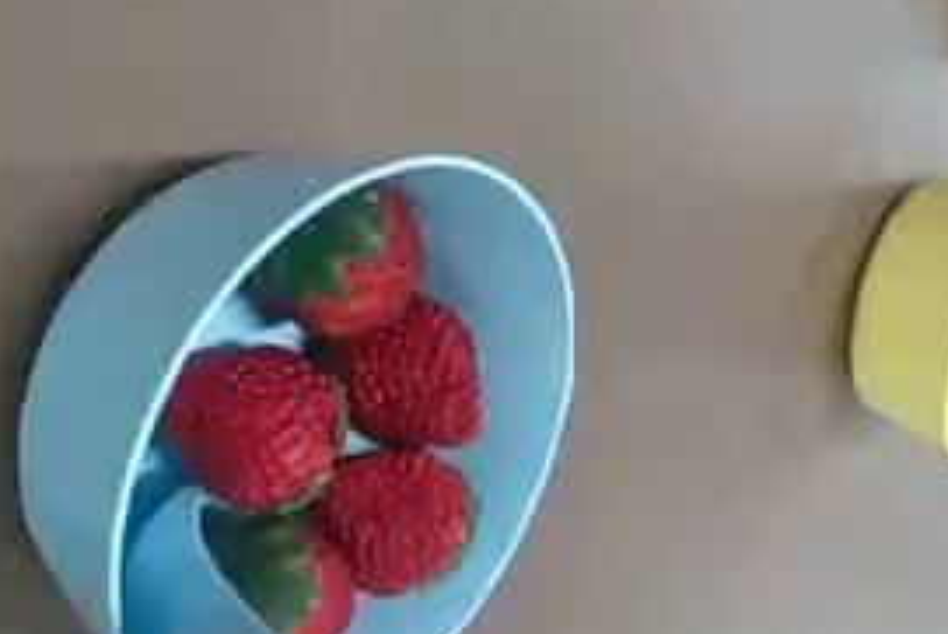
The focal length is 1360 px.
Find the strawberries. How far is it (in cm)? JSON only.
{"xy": [257, 429], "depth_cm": 24.8}
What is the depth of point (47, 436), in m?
0.224
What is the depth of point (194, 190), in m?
0.234
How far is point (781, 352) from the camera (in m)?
0.497
